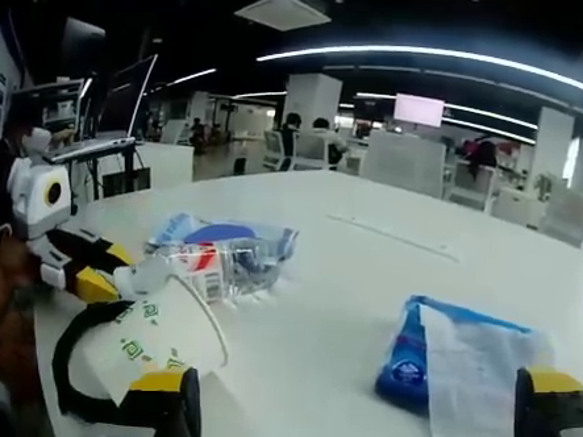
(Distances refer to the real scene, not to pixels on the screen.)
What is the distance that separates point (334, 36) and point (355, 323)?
4.43m

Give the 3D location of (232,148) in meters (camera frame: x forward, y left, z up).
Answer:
(4.980, 1.124, 1.298)

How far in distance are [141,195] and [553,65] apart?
4338 mm

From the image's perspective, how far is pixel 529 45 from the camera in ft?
6.34

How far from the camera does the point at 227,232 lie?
42.3 centimetres

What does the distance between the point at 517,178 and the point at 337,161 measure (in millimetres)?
2533

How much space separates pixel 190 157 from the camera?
217.7 cm

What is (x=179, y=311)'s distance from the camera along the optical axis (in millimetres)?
152

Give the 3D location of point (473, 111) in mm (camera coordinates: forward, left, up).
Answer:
(3954, -3097, 2049)

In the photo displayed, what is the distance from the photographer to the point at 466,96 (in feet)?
12.71

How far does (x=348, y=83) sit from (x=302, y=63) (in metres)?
0.98

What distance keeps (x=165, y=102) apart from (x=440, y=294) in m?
5.68

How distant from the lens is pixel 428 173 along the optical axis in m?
1.47

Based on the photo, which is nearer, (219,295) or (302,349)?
(302,349)

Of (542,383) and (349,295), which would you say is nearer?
(542,383)

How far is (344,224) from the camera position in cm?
58.8

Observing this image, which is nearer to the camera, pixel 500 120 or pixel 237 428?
pixel 237 428

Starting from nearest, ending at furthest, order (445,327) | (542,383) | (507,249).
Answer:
(542,383) < (445,327) < (507,249)

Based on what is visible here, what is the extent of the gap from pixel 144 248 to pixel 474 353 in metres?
0.44

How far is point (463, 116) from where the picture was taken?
4.07 m

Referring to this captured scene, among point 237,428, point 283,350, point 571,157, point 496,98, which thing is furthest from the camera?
point 496,98

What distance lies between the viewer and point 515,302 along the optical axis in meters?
0.30

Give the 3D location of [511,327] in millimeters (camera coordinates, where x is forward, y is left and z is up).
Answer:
(162, -176, -87)
